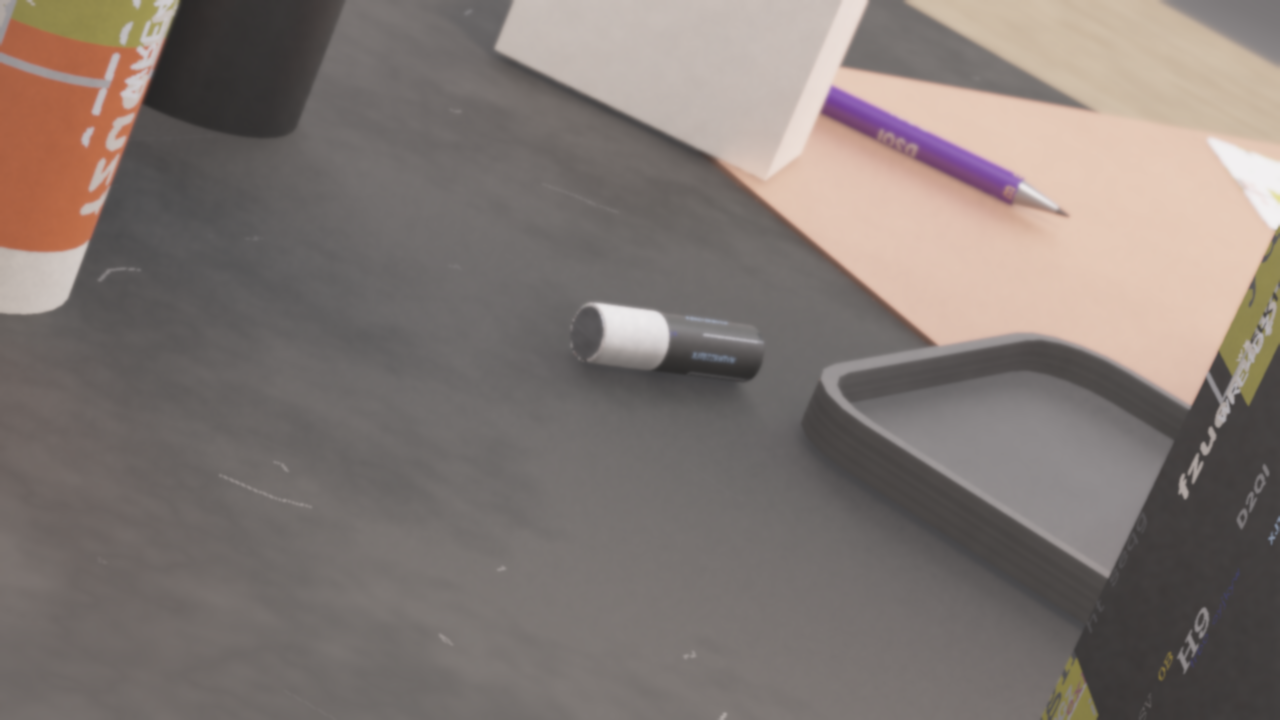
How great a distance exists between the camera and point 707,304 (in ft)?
3.480

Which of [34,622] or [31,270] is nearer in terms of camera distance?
[34,622]

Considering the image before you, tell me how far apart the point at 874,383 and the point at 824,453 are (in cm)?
4.4

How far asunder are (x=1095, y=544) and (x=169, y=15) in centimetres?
27.2

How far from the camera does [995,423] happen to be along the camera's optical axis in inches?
41.25

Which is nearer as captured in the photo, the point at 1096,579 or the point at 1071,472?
the point at 1096,579

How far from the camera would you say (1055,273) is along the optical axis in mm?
1202

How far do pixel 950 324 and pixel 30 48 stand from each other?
13.64 inches

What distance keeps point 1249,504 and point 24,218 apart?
0.295 metres

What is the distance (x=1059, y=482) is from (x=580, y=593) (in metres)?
0.204

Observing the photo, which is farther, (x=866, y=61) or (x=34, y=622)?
(x=866, y=61)

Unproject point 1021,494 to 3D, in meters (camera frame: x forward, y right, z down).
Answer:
(1.007, 0.094, 0.033)

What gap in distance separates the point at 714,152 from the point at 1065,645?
27.5 centimetres

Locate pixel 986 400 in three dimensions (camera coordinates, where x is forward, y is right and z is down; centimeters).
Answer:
(106.2, 9.0, 1.0)

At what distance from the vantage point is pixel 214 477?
84.0cm

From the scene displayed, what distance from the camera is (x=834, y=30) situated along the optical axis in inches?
45.77

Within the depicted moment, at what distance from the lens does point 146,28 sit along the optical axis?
0.861 metres

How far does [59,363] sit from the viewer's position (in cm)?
86.3

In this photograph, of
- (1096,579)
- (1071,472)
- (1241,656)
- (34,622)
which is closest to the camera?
(1241,656)

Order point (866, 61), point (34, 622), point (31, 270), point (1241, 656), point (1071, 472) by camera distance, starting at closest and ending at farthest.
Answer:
point (1241, 656) < point (34, 622) < point (31, 270) < point (1071, 472) < point (866, 61)

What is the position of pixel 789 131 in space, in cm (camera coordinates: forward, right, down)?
(117.1, 4.3, -6.5)

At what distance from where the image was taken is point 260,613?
0.791m

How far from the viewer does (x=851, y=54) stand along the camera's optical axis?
53.05 inches
